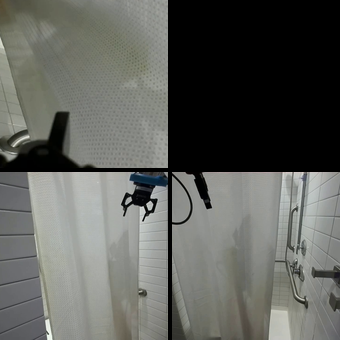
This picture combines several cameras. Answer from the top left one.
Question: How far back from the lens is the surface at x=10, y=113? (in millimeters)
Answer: 1080

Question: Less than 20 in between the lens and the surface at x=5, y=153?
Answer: no

